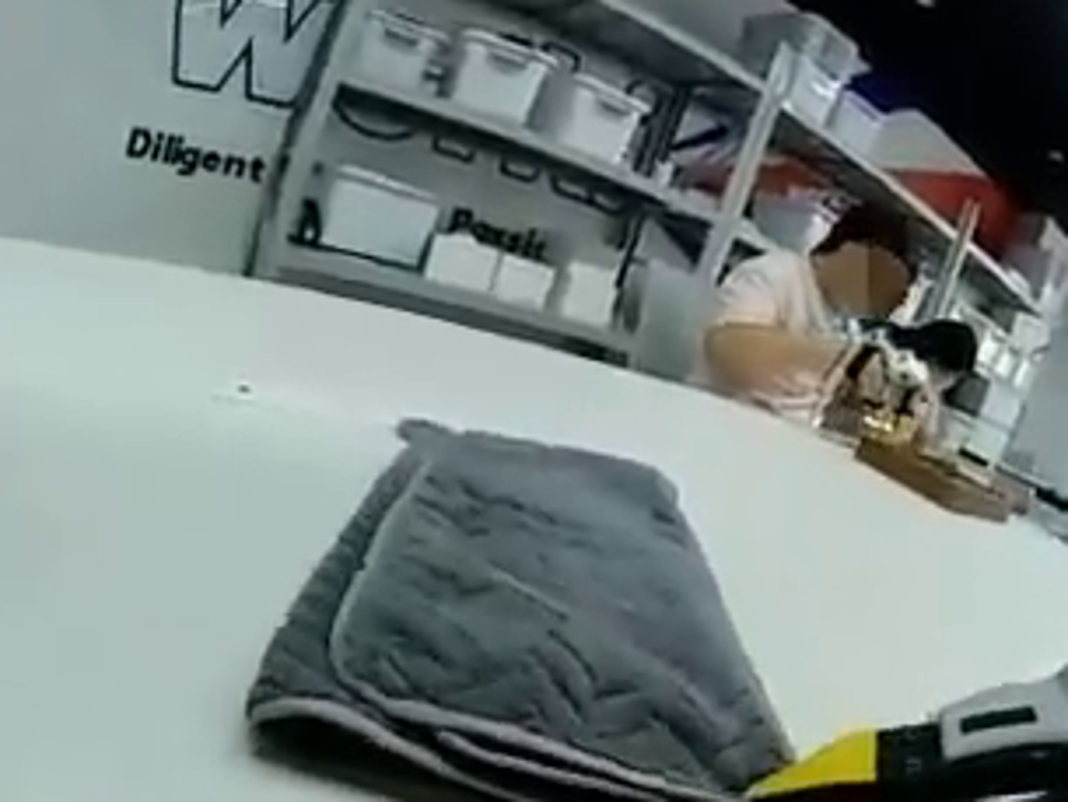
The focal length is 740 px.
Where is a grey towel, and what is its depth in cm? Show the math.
Location: (509, 621)
Opposite edges: (312, 575), (761, 687)
Apparent size = √((761 − 312)² + (687 − 575)²) = 463 px
Actual size ≈ 18.9 cm
Distance = focal length × actual size / apparent size = 740 × 18.9 / 463 = 30.2 cm
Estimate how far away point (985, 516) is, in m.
1.33
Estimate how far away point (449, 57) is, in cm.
202.2
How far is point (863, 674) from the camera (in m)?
0.41
